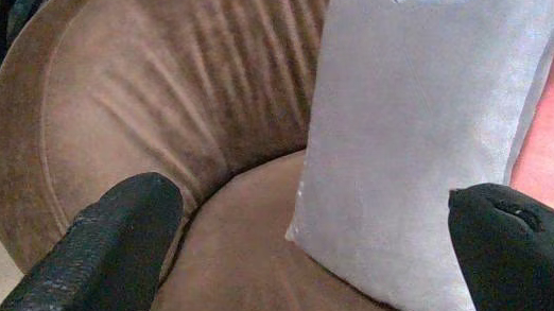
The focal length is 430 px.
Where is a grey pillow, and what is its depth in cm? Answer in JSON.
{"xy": [430, 122], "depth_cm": 38.7}
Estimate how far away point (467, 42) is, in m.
0.36
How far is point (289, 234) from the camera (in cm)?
60.2
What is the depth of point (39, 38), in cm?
53.6
